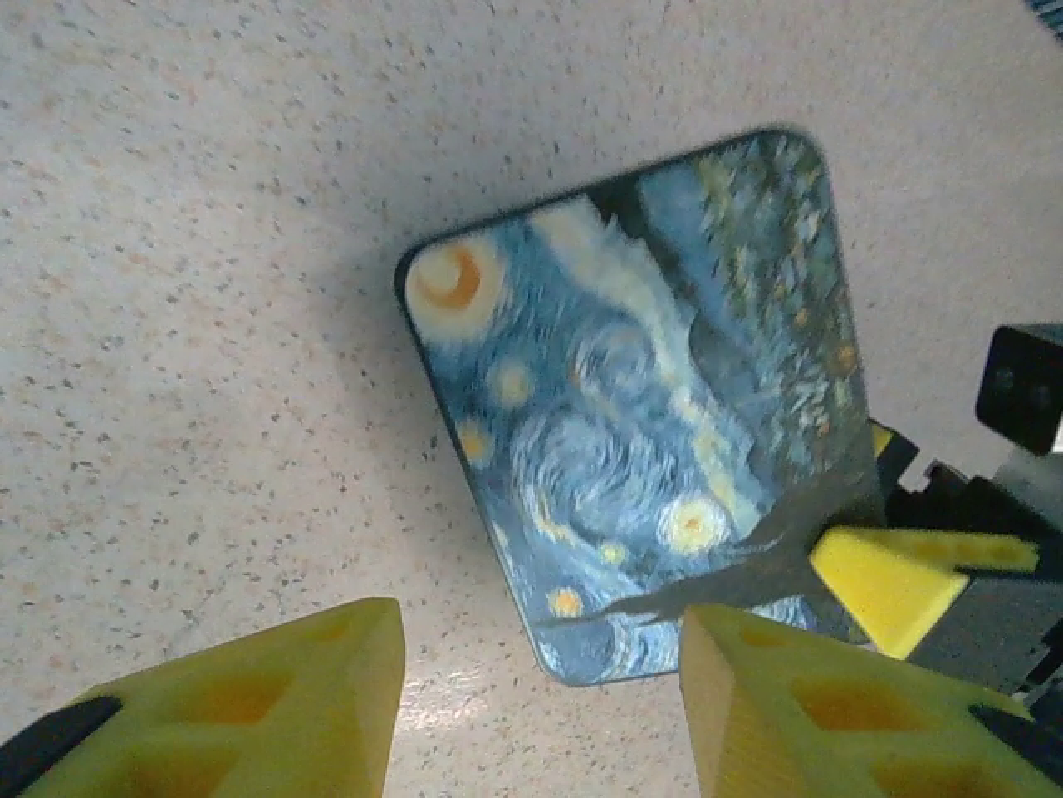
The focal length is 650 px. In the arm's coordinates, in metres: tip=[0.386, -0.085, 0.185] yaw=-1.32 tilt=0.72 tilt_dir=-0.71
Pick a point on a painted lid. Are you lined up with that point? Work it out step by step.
Painted lid: at (646, 416)
Spot straight below the gripper: (265, 462)
Gap right in the picture ≈ 0.089 m
Gap up in the picture ≈ 0.020 m
Picture right, in the arm's axes = (cos(yaw), sin(yaw)) = (cos(-1.32), sin(-1.32)) = (0.248, -0.969)
Picture up, in the arm's axes = (-sin(yaw), cos(yaw)) = (0.969, 0.248)
Move = gap right × picture right + gap up × picture up = 0.089 × (0.248, -0.969) + 0.020 × (0.969, 0.248) = (0.041, -0.081) m
New position = tip + move = (0.386, -0.085) + (0.041, -0.081) = (0.427, -0.166) m
Length of the move = √(0.041² + (-0.081)²) = 0.091 m
Lined up (within 0.02 m)? 0.091 ≥ 0.02, so no
